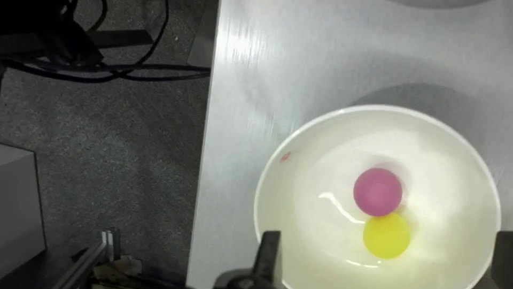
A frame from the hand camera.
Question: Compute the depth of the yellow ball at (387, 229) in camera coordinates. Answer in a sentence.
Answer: The yellow ball at (387, 229) sits 32.9 centimetres from the camera.

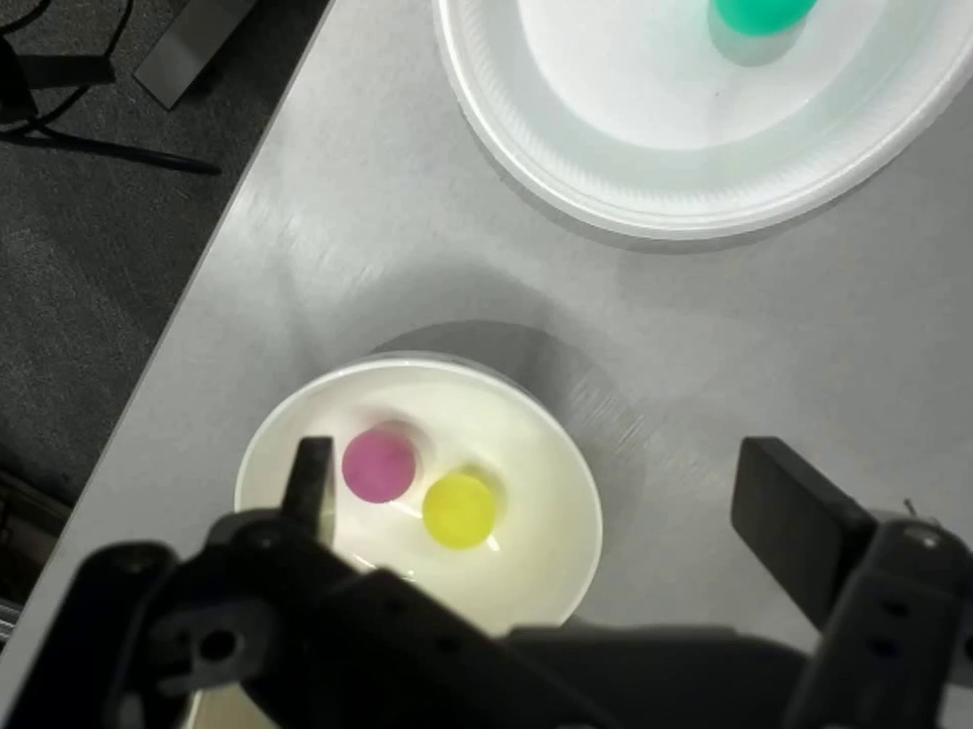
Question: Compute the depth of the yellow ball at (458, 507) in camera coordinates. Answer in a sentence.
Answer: The yellow ball at (458, 507) sits 39.4 centimetres from the camera.

